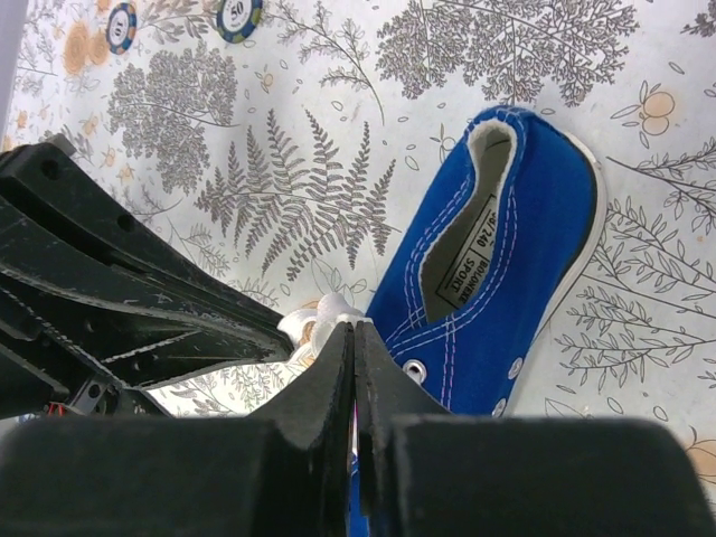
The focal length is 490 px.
Camera-wise, pixel (528, 76) or pixel (472, 125), which is closer? Answer: Pixel (472, 125) is closer.
Now find how far pixel (528, 76) is from pixel (244, 358). No need to be exact. Answer: Just about 173 mm.
What is the distance between the camera and pixel (630, 148)? No need to be exact. Answer: Estimated at 190 mm.
depth from camera for pixel (307, 402)
No need to be exact. Answer: 85 mm.
Of pixel (501, 187) and pixel (563, 45), is the latter farther from the camera? Answer: Yep.
Find the distance between pixel (244, 358) and the camera. No need to be exact. Answer: Its depth is about 203 mm.
What's the straight distance from pixel (563, 45) over to pixel (307, 402)? No need to be exact. Answer: That's roughly 193 mm.
